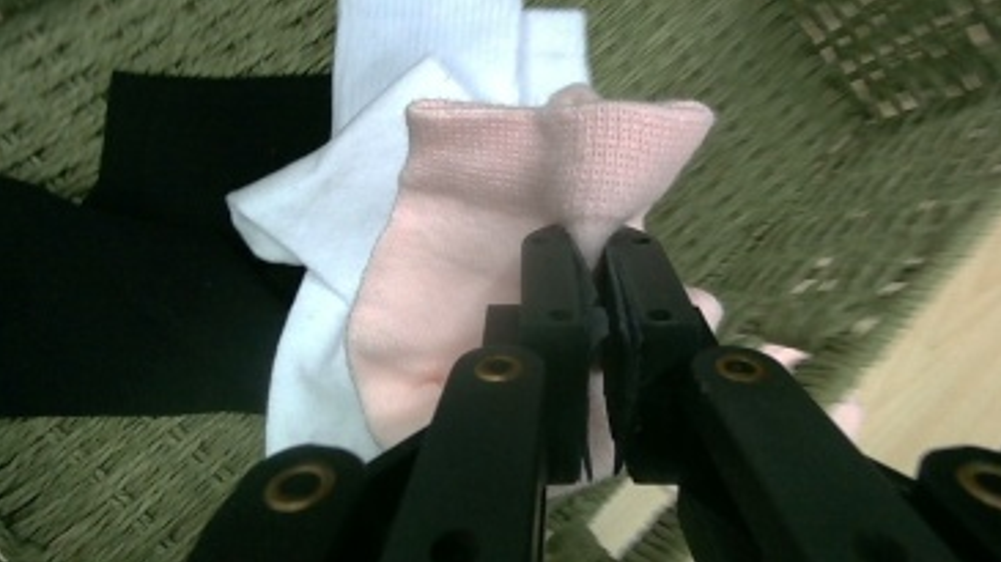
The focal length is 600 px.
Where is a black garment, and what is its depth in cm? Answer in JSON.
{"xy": [119, 308], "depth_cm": 19.0}
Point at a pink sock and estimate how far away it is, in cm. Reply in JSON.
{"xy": [571, 163], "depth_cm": 10.9}
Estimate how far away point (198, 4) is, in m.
0.22
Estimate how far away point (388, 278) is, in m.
0.14
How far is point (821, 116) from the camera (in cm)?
28.7
